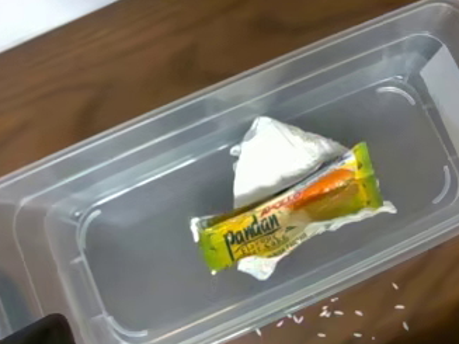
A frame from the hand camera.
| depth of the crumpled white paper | 31 centimetres. |
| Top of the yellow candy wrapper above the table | 5 centimetres. |
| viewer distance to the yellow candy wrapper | 31 centimetres. |
